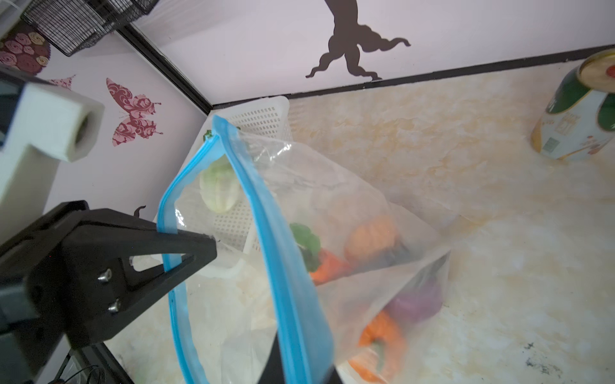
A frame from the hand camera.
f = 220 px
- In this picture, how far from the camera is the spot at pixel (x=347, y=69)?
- about 53.5cm
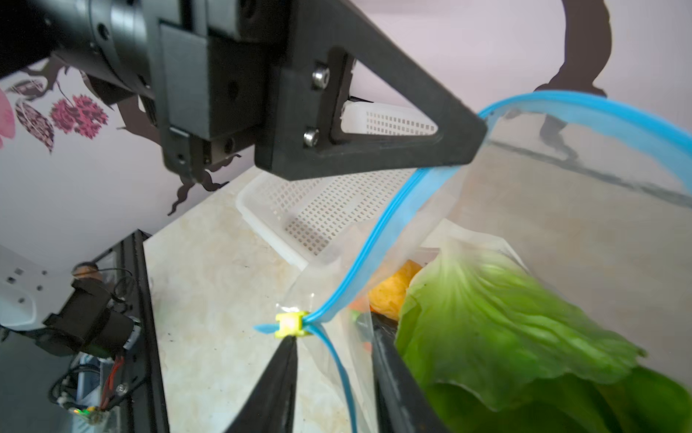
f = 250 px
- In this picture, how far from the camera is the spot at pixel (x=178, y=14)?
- about 6.0cm
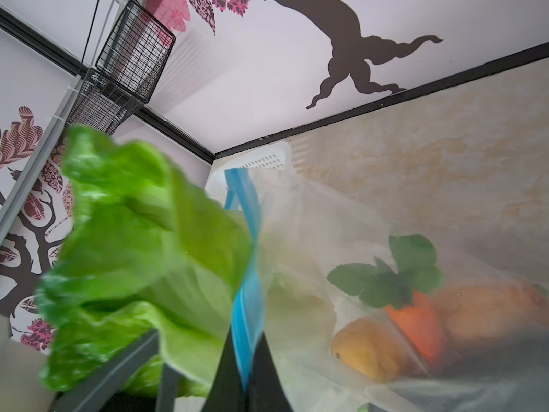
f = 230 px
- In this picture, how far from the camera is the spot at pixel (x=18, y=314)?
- about 49.5cm
